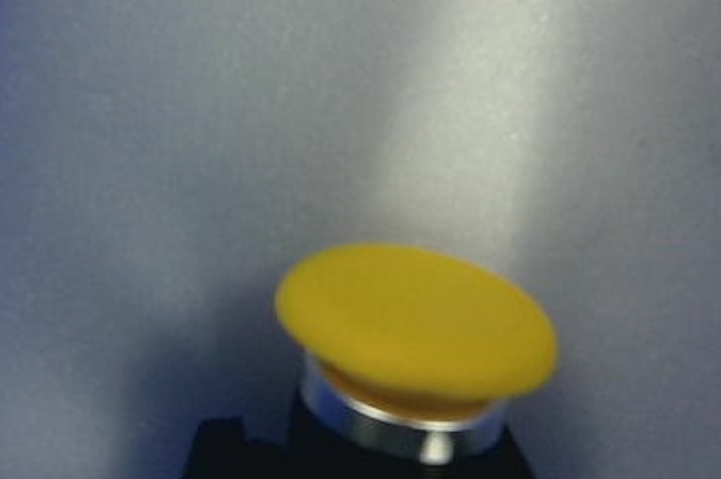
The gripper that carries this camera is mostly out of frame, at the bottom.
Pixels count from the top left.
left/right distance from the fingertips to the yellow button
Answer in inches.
It's 0.3 in right.

